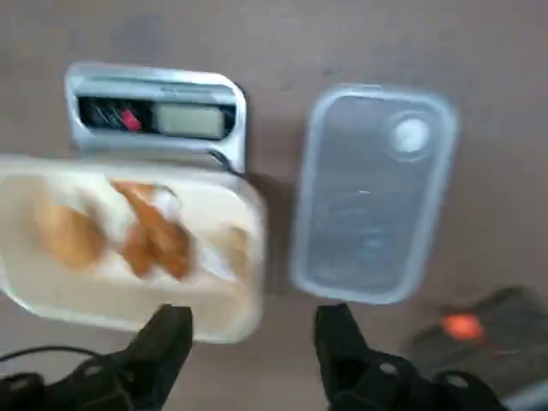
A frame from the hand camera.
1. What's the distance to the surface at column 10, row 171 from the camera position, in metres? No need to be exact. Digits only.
0.22
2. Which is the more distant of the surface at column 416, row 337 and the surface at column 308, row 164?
surface at column 416, row 337
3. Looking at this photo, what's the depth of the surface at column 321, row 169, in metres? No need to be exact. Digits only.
0.28
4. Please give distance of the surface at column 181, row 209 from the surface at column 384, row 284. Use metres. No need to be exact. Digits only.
0.20
